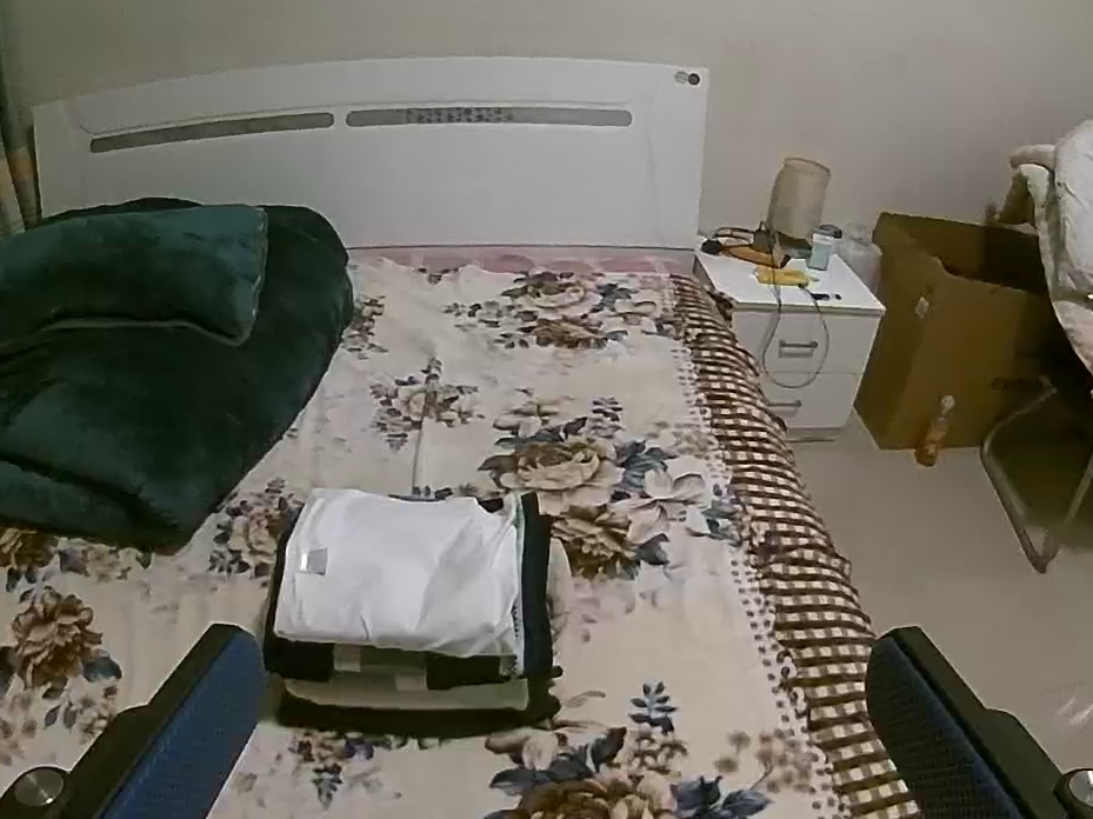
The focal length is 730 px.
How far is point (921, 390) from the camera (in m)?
1.892
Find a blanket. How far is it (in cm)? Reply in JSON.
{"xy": [120, 427], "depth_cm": 89.9}
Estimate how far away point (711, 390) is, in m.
1.333
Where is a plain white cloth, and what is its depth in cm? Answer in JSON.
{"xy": [381, 571], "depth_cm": 70.1}
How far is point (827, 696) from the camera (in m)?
0.800
